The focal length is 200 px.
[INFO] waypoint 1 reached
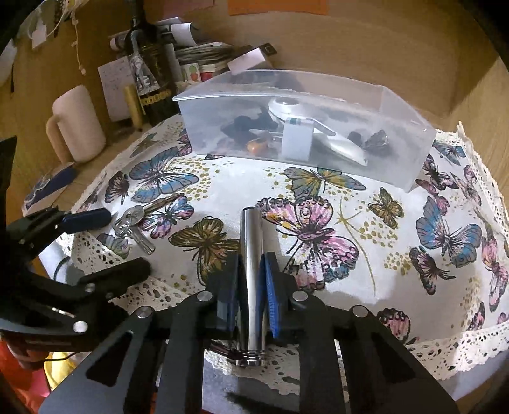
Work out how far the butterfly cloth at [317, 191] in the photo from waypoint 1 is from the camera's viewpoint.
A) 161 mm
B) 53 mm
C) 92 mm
A) 161 mm
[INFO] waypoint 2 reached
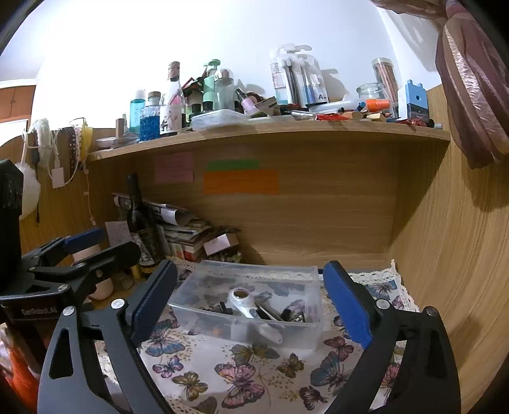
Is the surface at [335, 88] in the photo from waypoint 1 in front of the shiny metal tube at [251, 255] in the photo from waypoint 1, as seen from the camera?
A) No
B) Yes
A) No
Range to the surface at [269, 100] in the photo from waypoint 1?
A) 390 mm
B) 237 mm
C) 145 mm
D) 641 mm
C) 145 mm
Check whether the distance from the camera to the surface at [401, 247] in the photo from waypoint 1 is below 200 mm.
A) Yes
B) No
A) Yes
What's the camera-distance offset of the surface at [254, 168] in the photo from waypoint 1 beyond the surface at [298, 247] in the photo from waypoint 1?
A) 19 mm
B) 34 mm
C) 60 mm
C) 60 mm
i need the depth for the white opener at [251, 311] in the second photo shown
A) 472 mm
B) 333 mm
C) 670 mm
B) 333 mm
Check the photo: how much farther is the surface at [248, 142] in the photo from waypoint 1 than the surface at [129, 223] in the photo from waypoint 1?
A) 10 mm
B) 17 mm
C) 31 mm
C) 31 mm
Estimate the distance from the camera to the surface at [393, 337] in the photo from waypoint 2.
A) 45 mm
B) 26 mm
A) 45 mm
